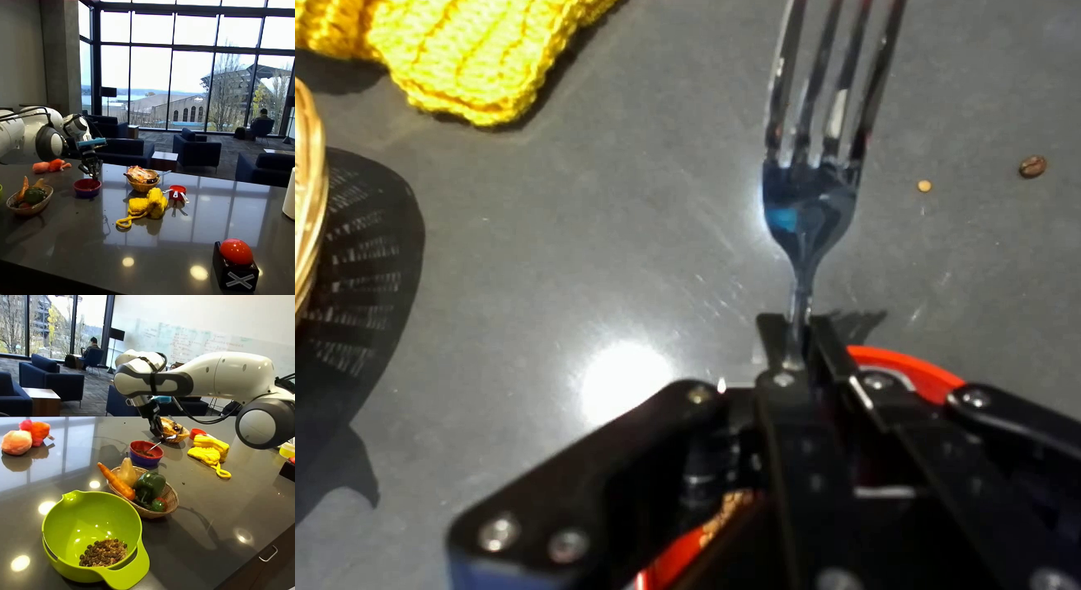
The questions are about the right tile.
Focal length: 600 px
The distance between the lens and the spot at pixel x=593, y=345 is 26.9 cm.
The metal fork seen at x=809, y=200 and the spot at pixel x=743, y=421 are 5.9 cm apart.
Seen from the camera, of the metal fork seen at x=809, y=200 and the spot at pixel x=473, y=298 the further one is the spot at pixel x=473, y=298.
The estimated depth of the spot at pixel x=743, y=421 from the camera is 12.2 cm.
